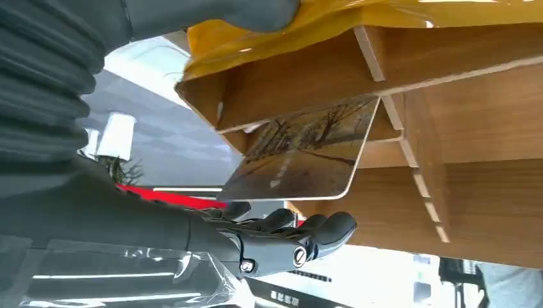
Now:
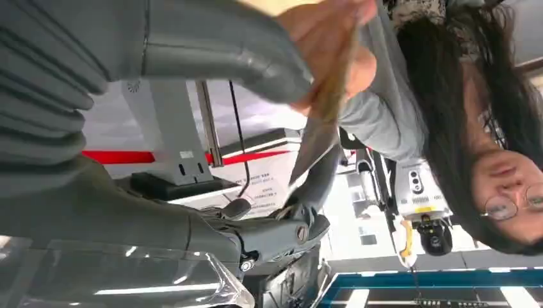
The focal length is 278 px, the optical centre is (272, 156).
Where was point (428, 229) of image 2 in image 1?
out of view
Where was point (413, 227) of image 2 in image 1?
out of view
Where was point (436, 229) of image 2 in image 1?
out of view
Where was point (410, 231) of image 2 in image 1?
out of view
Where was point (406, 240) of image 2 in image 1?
out of view
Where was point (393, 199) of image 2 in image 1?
out of view
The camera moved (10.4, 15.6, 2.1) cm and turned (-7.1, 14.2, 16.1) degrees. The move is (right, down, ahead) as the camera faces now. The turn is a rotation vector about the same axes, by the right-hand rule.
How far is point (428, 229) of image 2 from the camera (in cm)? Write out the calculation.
Same point in image 1: out of view, so can't triangulate
Depth by eye ≈ 170.4 cm
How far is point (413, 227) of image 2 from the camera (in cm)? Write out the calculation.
Same point in image 1: out of view, so can't triangulate
Depth by eye ≈ 171.3 cm
